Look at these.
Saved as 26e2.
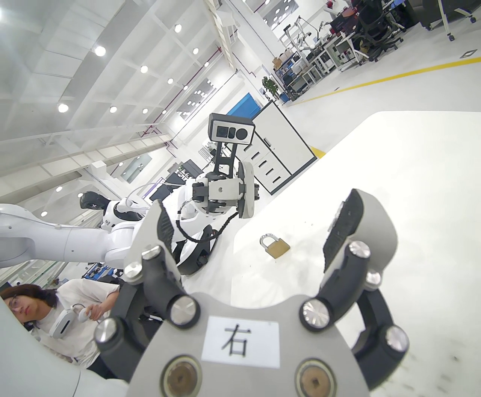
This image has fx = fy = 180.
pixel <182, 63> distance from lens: 502cm
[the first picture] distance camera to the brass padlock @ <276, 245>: 38cm
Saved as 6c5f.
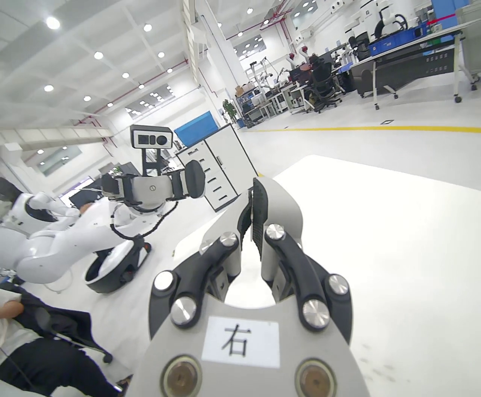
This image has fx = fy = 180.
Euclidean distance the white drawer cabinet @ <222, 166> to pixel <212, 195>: 39cm
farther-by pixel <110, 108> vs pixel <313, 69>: 153cm
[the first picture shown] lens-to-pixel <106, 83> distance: 360cm
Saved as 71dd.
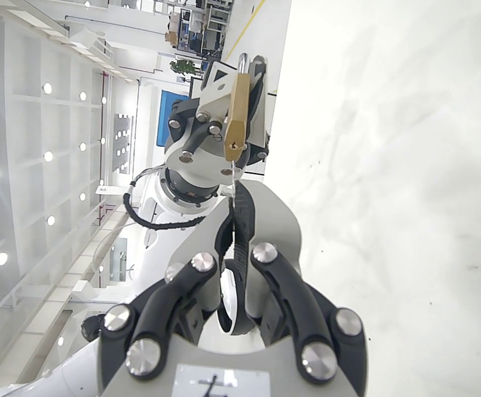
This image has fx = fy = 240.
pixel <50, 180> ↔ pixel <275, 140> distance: 527cm
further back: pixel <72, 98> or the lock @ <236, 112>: pixel <72, 98>
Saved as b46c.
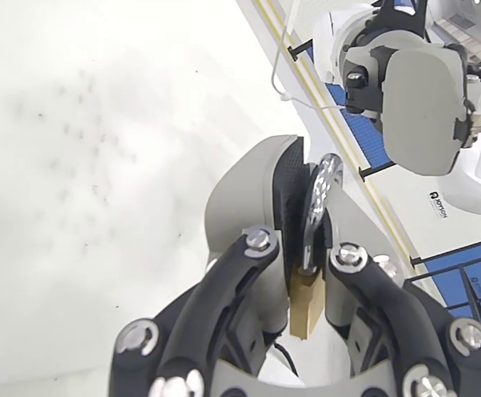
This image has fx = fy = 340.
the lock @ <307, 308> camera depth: 11cm
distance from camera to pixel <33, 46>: 26cm
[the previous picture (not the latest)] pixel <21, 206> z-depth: 356cm
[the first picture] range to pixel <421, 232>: 21cm
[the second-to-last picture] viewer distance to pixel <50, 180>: 421cm
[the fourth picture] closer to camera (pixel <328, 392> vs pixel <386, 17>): pixel <328, 392>
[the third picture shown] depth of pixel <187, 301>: 8cm
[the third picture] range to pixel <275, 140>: 52cm
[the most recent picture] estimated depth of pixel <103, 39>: 31cm
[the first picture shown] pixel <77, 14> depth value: 231cm
